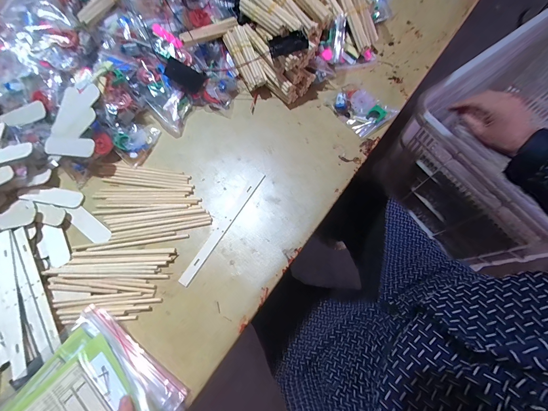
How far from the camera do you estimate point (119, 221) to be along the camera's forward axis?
410mm

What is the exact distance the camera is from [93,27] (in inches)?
17.54

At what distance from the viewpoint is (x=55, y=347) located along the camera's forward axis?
33.7 cm

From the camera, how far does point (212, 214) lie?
406mm

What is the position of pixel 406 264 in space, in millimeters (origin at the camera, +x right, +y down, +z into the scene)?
(248, 110, 506)

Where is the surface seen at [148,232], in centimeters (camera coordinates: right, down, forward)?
(-18.8, 4.0, 40.2)

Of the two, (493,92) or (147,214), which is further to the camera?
(493,92)

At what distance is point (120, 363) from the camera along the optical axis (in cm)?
31.5

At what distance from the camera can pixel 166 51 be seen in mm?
445

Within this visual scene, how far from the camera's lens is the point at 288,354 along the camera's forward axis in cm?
49.3

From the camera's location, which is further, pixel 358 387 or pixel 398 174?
pixel 398 174

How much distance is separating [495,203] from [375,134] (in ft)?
1.059

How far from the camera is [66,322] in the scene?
14.25 inches

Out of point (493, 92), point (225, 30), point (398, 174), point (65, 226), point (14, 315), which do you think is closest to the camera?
point (14, 315)

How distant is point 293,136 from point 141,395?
398 millimetres

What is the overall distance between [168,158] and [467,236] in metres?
0.715

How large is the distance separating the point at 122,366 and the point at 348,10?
0.619 m

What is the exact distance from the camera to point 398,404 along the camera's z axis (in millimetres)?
233

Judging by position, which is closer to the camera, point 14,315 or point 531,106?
point 14,315

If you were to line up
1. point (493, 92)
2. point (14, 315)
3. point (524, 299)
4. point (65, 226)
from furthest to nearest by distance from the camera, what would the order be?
point (493, 92)
point (65, 226)
point (14, 315)
point (524, 299)

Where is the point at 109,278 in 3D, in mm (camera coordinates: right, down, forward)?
(-230, 103, 378)

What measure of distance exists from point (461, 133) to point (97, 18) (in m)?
0.661

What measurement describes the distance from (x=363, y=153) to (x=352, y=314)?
27.5 cm
